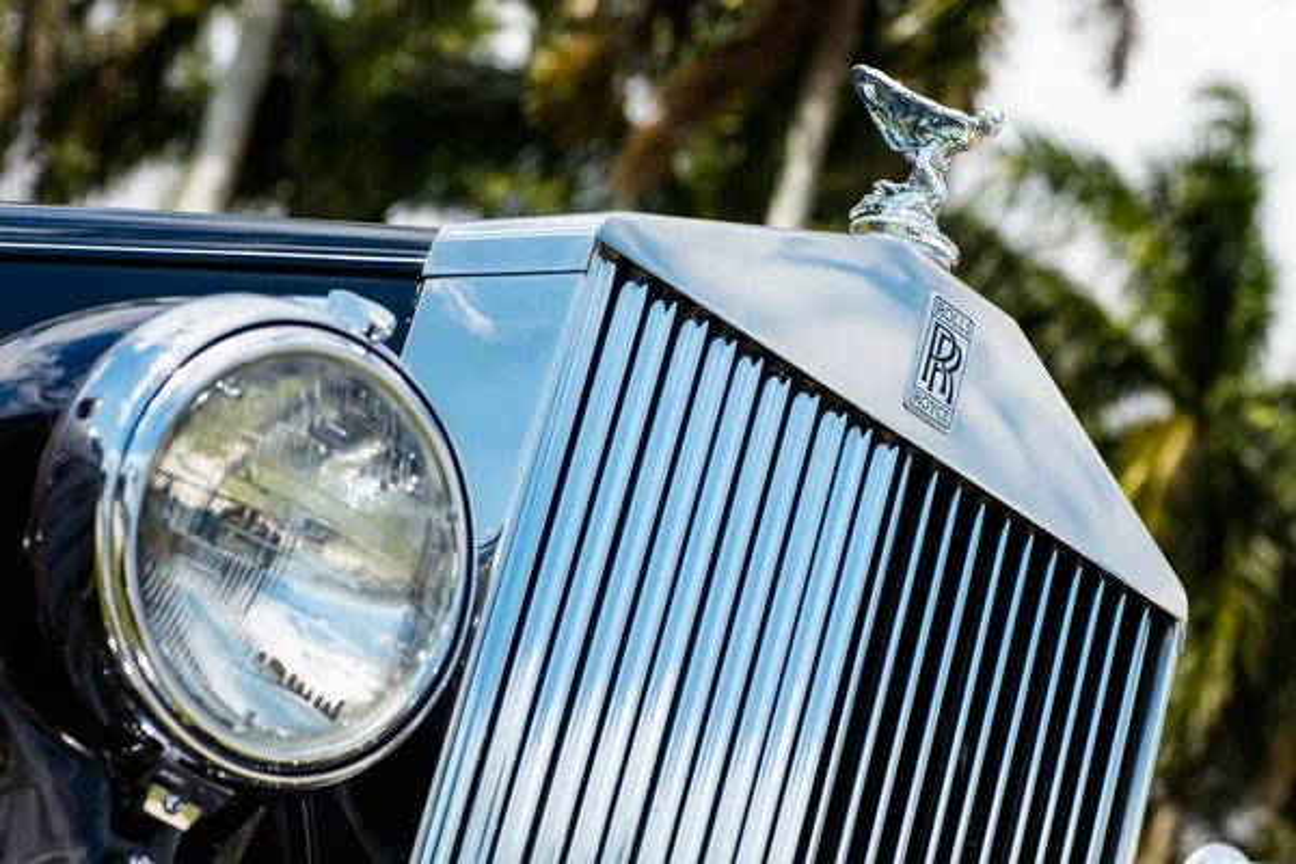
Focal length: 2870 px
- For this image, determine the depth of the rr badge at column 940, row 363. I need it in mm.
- 1415 mm
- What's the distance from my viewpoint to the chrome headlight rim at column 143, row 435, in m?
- 1.068 m
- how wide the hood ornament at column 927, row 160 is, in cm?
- 8.5 cm
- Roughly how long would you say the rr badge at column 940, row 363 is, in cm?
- 6.1 cm
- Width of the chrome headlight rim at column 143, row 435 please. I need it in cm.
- 18.5 cm
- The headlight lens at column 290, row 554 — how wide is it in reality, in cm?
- 15.9 cm
